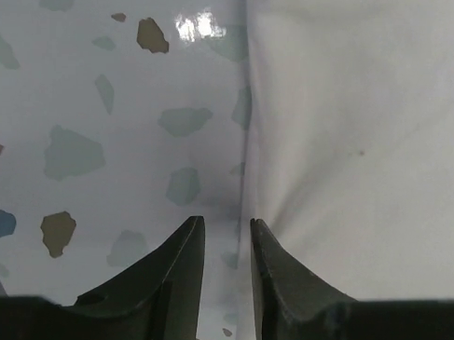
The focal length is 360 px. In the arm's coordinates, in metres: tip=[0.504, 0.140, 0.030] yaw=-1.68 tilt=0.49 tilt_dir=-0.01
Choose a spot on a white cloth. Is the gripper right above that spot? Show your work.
White cloth: pixel (392, 176)
Going straight down, the gripper lands at: (229, 207)
Offset right in the picture: about 0.071 m
Offset up in the picture: about 0.016 m
Picture right, in the arm's axes = (cos(yaw), sin(yaw)) = (cos(-1.68), sin(-1.68)) = (-0.109, -0.994)
Picture up, in the arm's axes = (-sin(yaw), cos(yaw)) = (0.994, -0.109)
Move = offset right * picture right + offset up * picture up = 0.071 * (-0.109, -0.994) + 0.016 * (0.994, -0.109) = (0.008, -0.072) m
Target = tip + move = (0.504, 0.140) + (0.008, -0.072) = (0.512, 0.068) m
Distance to move = sqrt(0.008^2 + (-0.072)^2) = 0.072 m
Lined up (within 0.02 m)? 0.072 >= 0.02, so no
